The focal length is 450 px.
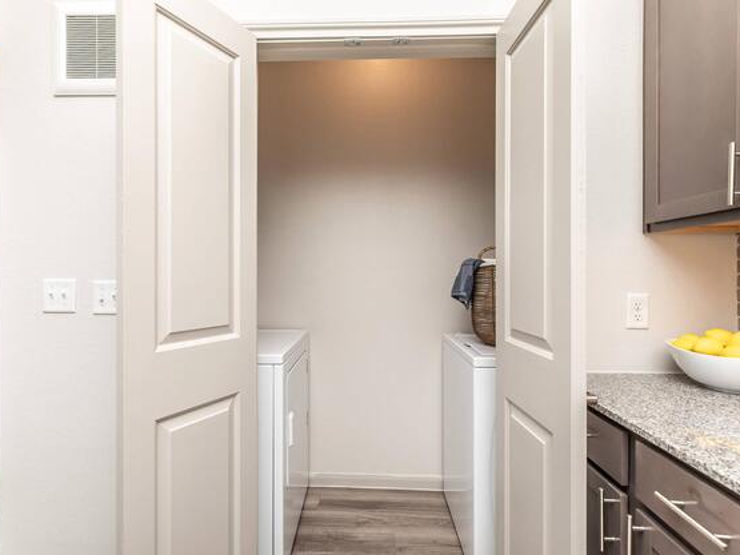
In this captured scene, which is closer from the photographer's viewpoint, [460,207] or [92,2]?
[92,2]

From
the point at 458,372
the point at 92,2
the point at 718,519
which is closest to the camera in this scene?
the point at 718,519

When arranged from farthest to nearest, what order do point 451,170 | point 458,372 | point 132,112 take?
point 451,170
point 458,372
point 132,112

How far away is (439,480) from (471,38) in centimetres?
234

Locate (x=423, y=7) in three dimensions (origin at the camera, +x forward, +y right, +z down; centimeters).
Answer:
(163, 19, -97)

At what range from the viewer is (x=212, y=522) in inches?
56.0

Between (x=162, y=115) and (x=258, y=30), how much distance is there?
23.9 inches

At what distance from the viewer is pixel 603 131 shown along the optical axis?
1.65 metres

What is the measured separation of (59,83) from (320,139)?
4.74 feet

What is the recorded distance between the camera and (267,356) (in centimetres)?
179

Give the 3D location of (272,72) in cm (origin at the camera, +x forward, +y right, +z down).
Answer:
(276, -60, -125)

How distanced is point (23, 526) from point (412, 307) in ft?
6.70

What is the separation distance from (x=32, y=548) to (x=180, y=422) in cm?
92

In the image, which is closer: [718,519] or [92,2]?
[718,519]

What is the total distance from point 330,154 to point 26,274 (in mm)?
1707

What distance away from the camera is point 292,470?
6.74 feet

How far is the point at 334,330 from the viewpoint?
277 cm

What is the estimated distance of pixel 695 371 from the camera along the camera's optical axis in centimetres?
136

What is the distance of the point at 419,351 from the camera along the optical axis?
2754 millimetres

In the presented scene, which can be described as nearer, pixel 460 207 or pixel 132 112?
pixel 132 112

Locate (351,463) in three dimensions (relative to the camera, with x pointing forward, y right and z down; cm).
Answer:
(276, -12, 113)

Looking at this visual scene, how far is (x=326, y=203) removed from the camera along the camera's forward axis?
2.76m

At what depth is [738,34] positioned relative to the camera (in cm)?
120
